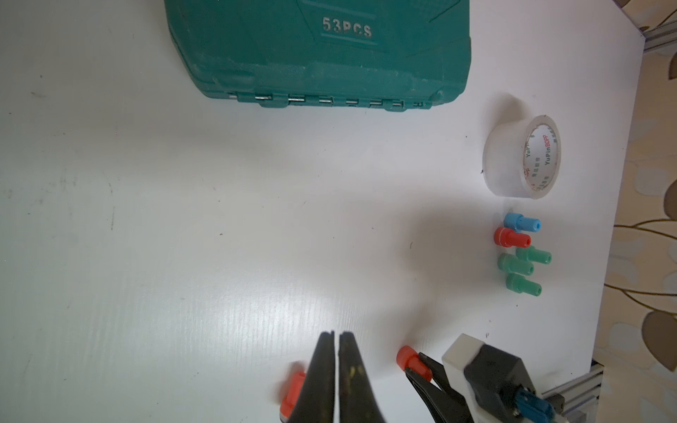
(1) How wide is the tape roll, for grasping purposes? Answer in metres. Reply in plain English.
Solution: About 0.107 metres.
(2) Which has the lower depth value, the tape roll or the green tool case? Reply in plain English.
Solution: That would be the green tool case.
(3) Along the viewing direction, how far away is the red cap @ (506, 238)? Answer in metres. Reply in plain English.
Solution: That's 0.335 metres.
